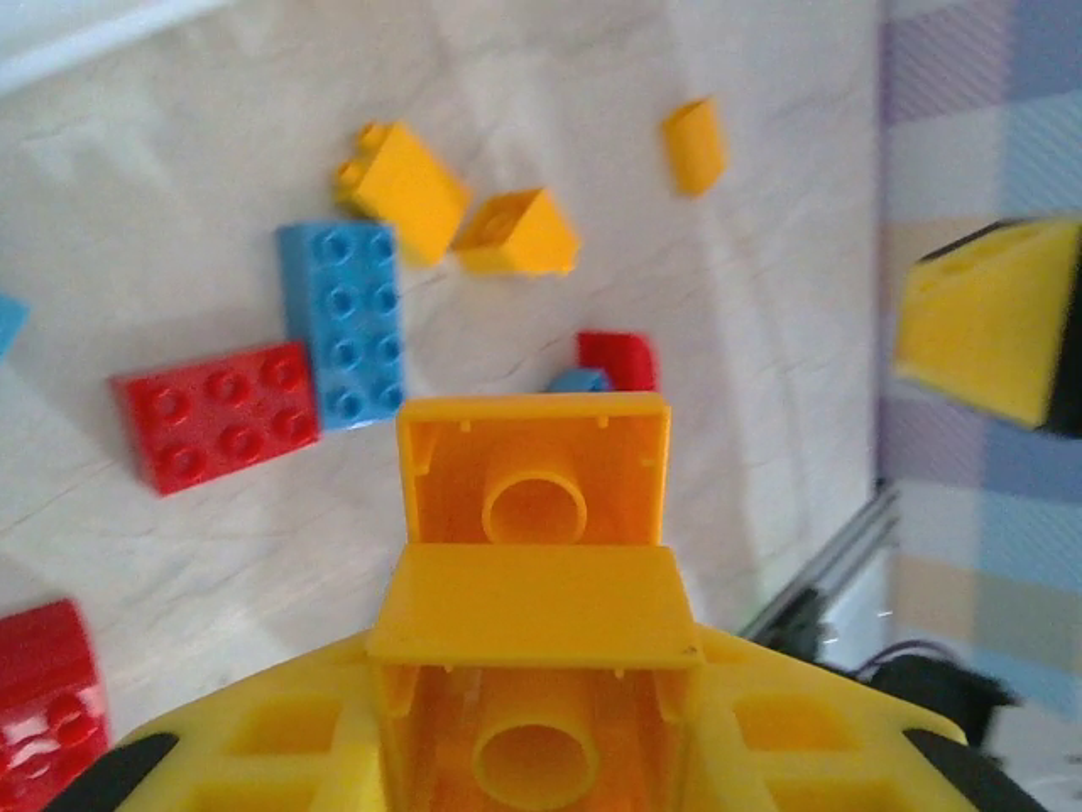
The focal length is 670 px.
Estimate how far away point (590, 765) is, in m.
0.07
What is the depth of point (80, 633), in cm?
16.9
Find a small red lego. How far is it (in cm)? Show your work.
Position in the image: (621, 354)
Edge pixels: (579, 361), (655, 361)
Size in pixels = 655 - 579 = 76 px
Actual size ≈ 3.5 cm
Depth = focal length * actual size / size in pixels = 670 * 3.5 / 76 = 30.9 cm
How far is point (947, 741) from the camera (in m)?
0.06
